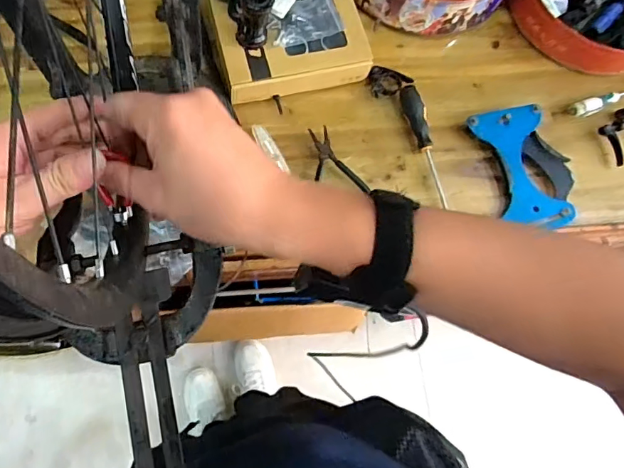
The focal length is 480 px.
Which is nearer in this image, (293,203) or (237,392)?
(293,203)

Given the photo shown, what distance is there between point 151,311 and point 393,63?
2.162 feet

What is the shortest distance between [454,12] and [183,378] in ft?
3.701

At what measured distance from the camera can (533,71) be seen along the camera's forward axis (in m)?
0.820

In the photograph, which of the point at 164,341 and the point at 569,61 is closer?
the point at 164,341

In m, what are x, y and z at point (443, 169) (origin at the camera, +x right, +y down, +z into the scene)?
(0.206, -0.107, 0.793)

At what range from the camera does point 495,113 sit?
0.756 m

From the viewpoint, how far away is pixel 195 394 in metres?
1.335

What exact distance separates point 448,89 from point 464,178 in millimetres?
158

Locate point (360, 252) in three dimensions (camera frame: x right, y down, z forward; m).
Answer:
(0.024, 0.009, 0.262)

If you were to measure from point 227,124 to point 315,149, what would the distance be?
1.543ft

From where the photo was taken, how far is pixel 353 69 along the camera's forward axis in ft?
2.376

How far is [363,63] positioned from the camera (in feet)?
2.379

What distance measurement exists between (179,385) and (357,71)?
1.017 m

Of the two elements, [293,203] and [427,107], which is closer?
[293,203]

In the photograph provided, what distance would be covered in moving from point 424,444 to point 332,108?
1.589ft

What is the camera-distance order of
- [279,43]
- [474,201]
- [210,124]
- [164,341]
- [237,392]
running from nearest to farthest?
[210,124] < [164,341] < [279,43] < [474,201] < [237,392]

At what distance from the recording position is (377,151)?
29.68 inches

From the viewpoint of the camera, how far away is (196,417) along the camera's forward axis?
1310mm

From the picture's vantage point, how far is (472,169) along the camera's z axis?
781mm

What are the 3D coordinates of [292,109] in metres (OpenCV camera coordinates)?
(-0.034, -0.197, 0.730)

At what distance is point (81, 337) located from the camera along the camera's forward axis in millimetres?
292

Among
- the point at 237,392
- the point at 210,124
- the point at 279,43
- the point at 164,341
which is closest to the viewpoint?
the point at 210,124
